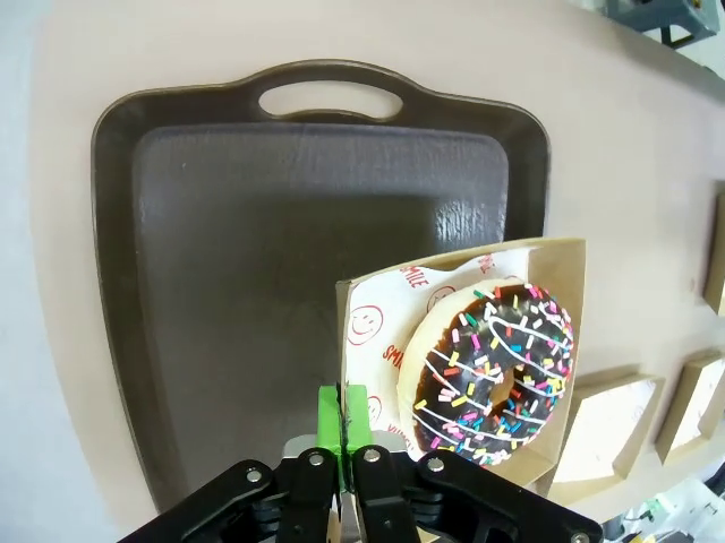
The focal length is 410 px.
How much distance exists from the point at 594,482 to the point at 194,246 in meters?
0.470

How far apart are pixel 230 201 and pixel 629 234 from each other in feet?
1.055

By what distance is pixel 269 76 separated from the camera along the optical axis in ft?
0.654

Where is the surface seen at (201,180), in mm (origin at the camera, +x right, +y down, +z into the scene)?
(-98, -59, 233)

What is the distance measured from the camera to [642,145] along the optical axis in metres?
0.286

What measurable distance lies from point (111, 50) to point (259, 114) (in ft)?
0.378

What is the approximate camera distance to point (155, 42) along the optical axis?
0.673 ft

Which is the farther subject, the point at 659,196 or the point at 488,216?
the point at 659,196

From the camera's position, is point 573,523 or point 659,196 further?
point 659,196

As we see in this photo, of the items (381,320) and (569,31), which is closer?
(381,320)

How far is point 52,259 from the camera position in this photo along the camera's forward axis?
226 millimetres

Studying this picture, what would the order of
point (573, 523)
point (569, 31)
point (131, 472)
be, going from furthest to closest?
point (131, 472)
point (569, 31)
point (573, 523)

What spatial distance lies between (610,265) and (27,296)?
0.465 metres

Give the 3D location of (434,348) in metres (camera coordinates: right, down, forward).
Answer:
(0.027, 0.027, 0.150)

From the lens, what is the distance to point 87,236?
0.748 feet

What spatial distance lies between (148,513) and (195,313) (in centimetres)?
21.0

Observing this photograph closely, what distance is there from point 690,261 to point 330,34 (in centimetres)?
40.6

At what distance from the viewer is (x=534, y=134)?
0.241 m

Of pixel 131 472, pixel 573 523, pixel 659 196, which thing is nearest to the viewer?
pixel 573 523

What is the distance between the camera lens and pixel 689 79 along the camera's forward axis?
28.0 centimetres

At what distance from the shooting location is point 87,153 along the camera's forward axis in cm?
21.5

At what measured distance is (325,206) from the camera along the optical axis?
25.1cm

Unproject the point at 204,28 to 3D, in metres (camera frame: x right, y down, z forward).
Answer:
(-0.098, -0.154, 0.209)
